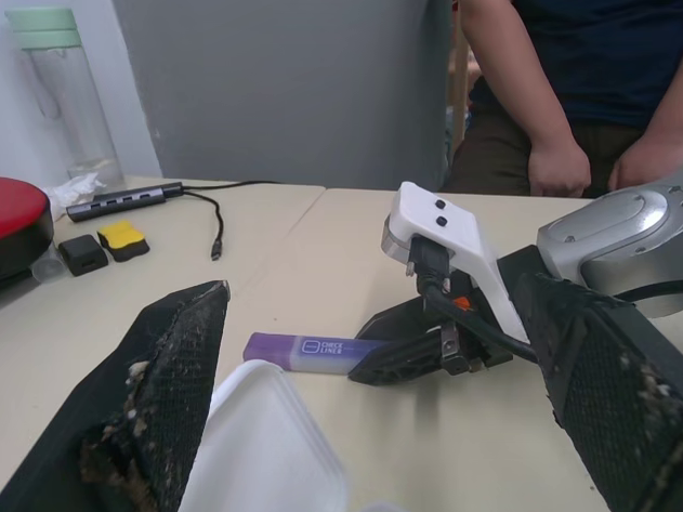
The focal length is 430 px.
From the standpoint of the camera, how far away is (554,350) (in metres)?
0.084

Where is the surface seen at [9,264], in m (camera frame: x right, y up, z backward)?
(-0.296, -0.008, -0.378)

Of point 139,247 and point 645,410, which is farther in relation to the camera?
point 139,247

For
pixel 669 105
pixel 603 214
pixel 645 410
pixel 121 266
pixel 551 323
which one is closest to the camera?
pixel 645 410

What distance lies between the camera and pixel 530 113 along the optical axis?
754 millimetres

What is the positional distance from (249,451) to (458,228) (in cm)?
13.7

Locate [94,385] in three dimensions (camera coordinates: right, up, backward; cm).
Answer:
(-3.5, -1.9, -6.1)

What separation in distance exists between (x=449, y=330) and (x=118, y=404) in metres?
0.188

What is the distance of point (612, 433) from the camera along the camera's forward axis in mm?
68

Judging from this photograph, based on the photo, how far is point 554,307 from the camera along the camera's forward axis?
8.4 cm

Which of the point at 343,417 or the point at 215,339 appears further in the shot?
the point at 343,417

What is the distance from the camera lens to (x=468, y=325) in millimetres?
190

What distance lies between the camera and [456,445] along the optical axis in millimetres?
235

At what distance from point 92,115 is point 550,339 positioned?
0.680 m

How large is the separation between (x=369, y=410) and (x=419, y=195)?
131 mm

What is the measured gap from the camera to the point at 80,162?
2.006 feet

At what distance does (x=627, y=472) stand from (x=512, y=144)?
2.720 ft

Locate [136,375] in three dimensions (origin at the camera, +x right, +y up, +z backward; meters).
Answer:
(-0.030, -0.017, -0.062)

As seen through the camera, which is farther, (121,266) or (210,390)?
(121,266)

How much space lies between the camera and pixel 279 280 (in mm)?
396

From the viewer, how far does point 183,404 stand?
72 mm

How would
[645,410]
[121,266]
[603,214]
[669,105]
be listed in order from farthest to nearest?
[669,105], [121,266], [603,214], [645,410]

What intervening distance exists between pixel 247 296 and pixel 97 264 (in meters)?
0.186
